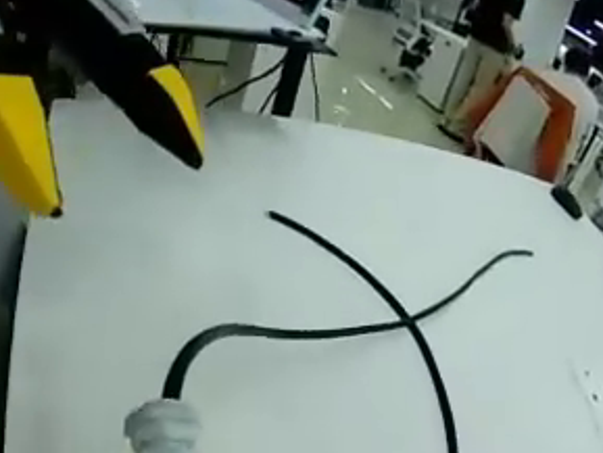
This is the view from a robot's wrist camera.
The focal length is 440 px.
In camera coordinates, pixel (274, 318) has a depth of 33.6 centimetres.
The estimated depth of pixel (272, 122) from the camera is 62.5 centimetres.
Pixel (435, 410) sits 32.2 centimetres from the camera.
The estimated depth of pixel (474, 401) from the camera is 34.5 centimetres.
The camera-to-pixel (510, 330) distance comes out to 44.6 centimetres.
